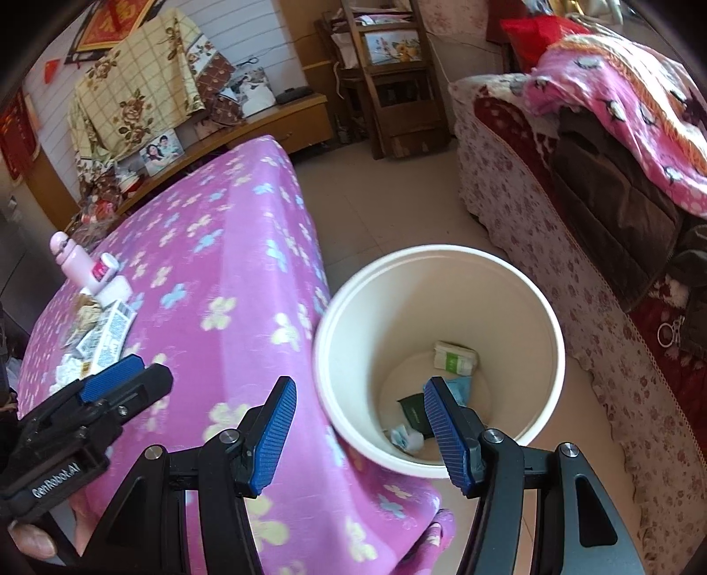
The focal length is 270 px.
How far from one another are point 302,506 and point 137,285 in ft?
1.274

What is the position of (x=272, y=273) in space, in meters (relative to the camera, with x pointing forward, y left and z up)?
(0.245, 0.079, 0.038)

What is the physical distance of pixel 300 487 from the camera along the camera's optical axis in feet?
0.442

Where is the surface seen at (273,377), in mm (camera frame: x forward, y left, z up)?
(180, 58, -44)

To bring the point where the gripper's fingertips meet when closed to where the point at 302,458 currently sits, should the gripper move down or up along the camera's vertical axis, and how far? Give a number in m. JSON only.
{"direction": "down", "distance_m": 0.050}

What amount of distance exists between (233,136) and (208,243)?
1.153 meters

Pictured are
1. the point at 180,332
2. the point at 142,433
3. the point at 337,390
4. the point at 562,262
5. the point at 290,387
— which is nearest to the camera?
the point at 290,387

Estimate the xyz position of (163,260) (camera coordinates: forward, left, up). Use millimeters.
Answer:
(325, 286, 80)

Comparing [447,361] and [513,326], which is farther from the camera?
[447,361]

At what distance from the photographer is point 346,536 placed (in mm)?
124

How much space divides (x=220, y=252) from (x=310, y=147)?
1.466 metres

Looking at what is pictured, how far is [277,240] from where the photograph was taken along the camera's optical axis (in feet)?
0.949

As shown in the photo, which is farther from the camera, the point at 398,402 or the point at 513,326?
the point at 398,402

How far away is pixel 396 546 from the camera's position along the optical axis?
0.164 meters

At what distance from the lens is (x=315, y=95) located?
1070 millimetres

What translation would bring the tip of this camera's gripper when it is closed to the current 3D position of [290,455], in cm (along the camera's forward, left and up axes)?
(1.8, 4.1, -5.0)

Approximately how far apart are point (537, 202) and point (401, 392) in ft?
1.566

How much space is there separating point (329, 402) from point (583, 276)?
19.27 inches

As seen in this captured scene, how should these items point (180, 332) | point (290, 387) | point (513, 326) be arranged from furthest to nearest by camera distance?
point (513, 326)
point (180, 332)
point (290, 387)

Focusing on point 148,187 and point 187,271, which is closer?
point 187,271

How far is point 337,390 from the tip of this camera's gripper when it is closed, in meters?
0.156

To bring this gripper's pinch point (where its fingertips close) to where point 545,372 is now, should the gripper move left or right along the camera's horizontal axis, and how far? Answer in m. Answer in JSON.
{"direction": "right", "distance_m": 0.198}

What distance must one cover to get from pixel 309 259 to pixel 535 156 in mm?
473

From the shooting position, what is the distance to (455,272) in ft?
1.096

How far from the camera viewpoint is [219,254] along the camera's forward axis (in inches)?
11.18

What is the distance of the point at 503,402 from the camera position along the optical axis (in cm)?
37.0

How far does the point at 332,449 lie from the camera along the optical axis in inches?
6.55
